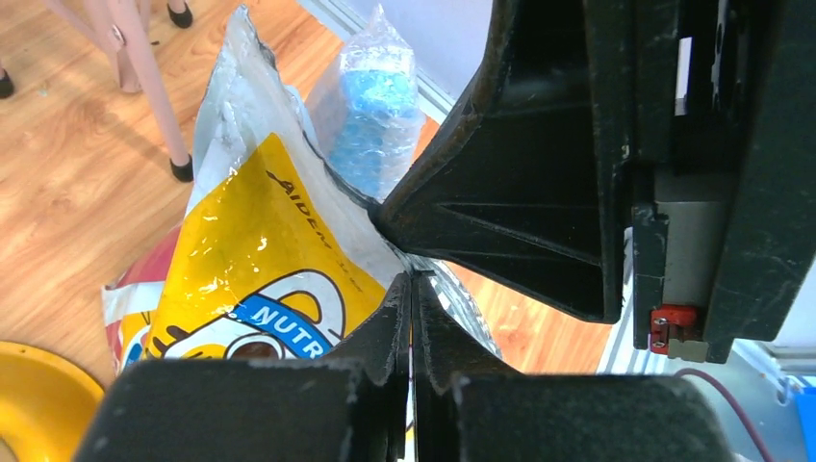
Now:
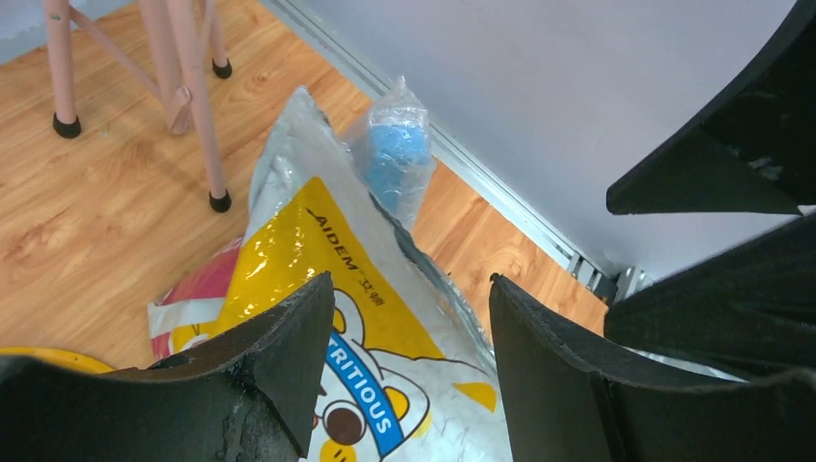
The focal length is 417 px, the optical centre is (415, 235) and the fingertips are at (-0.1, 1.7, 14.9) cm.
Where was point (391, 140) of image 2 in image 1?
[368, 87]
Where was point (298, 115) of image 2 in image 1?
[241, 47]
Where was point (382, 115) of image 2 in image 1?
[357, 57]
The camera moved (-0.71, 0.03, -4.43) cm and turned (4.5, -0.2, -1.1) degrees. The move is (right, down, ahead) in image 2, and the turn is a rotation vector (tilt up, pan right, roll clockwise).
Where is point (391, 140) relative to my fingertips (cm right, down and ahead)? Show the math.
Same point in image 1: (368, 87)
Lens distortion: small
With the camera's turn undone = (368, 87) rotated by (-4.5, 0.2, 1.1) degrees = (373, 122)
Disparity in x = 373 - 391 = -18 px
Pixels from centre = 373 - 415 = -42 px
Depth = (focal length × move right - pixels from centre × move ahead) / disparity = (417 × (-0.71) - (-42) × (-4.43)) / (-18) = (-296.07 - 186.06) / (-18) = -482.13 / (-18) = 26.8 cm
Right of the camera = (x - centre x) × depth / focal length = (391 - 415) × 26.8 / 417 = -1.5 cm
Down from the camera = (y - centre y) × depth / focal length = (140 - 235) × 26.8 / 417 = -6.1 cm
Offset = (right, down, depth) - fingertips = (-1.5, -6.1, 26.8) - (-0.1, 1.7, 14.9) = (-1.4, -7.8, 11.9) cm
Between the fingers? no
